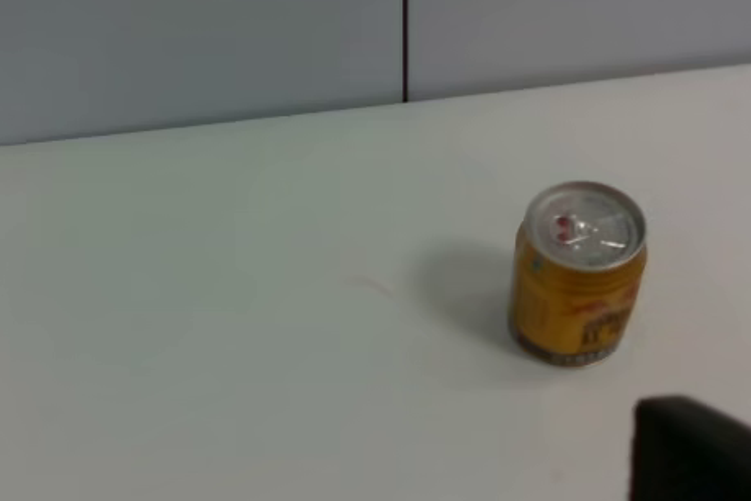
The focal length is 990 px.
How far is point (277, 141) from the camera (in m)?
0.717
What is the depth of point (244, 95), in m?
0.733
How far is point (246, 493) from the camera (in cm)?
53.9
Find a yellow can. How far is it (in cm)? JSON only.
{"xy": [583, 230], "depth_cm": 51.7}
